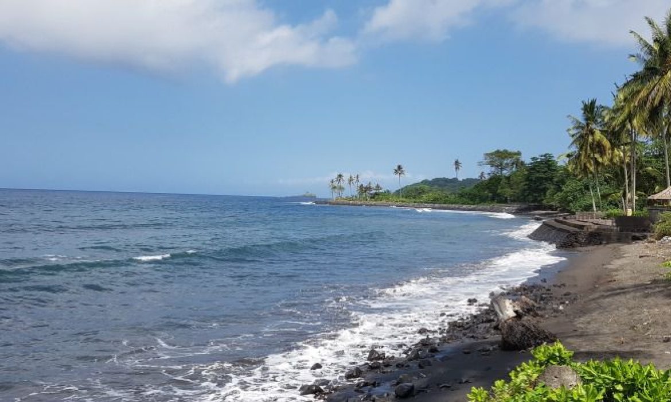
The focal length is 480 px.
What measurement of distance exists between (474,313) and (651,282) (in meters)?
5.81

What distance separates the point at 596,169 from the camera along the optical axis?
47.4 metres

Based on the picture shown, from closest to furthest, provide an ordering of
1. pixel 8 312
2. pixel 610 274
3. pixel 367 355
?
pixel 367 355 → pixel 8 312 → pixel 610 274

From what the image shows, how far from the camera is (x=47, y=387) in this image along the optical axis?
9305 millimetres

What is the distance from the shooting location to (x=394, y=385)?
29.3ft

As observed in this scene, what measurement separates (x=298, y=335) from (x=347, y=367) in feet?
9.55

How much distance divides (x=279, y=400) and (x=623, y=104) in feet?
127

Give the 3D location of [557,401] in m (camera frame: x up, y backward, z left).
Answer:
(-1.59, -3.85, -1.77)

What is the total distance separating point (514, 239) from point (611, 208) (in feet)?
83.1

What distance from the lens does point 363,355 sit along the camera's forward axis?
11.1 m

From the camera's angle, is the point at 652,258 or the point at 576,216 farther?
the point at 576,216

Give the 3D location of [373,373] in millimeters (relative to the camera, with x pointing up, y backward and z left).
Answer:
(-3480, -9773, -770)

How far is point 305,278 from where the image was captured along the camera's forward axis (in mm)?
22859

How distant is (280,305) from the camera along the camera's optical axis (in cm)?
1680

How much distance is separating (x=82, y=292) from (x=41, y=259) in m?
10.5

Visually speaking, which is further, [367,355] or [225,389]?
[367,355]

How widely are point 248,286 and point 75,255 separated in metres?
14.8

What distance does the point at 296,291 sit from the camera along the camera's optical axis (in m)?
19.6

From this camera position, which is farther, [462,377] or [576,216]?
[576,216]

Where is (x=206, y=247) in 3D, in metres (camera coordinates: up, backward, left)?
(-3.35, -35.16, 9.35)

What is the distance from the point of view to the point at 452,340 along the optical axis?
1180 centimetres

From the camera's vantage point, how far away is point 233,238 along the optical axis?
139 ft

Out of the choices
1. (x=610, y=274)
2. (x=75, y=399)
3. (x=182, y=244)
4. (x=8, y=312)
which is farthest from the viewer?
(x=182, y=244)
